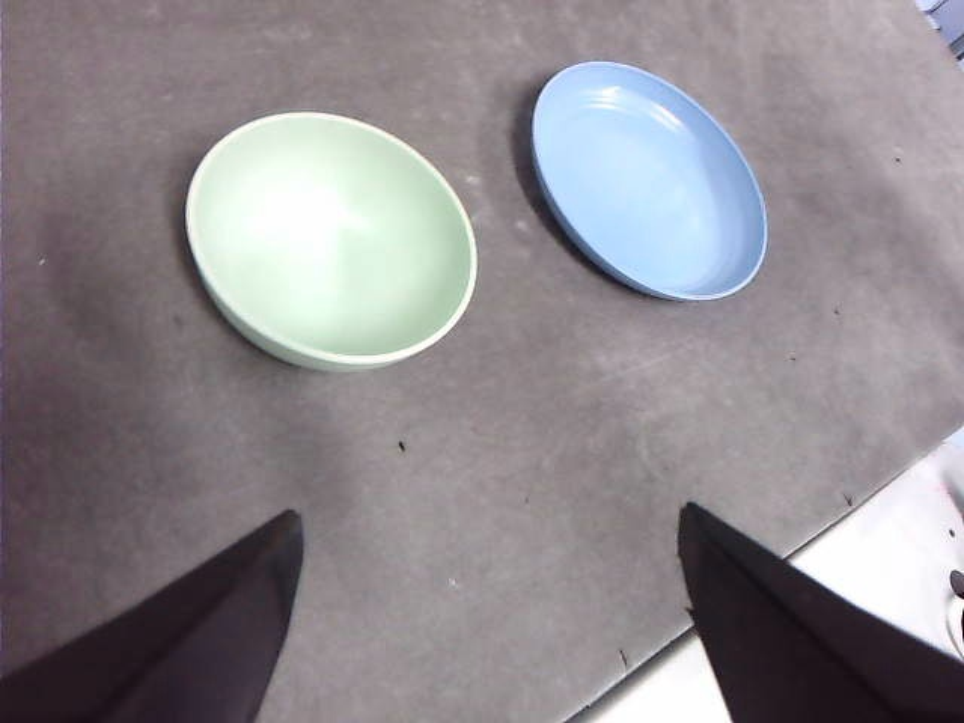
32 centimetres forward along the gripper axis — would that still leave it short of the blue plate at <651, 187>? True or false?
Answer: true
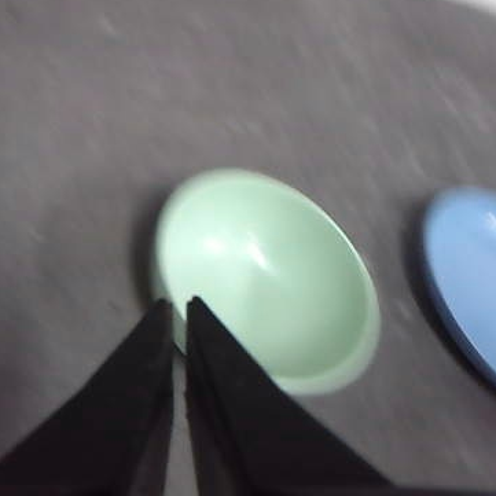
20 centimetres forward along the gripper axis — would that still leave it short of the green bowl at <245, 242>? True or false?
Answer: true
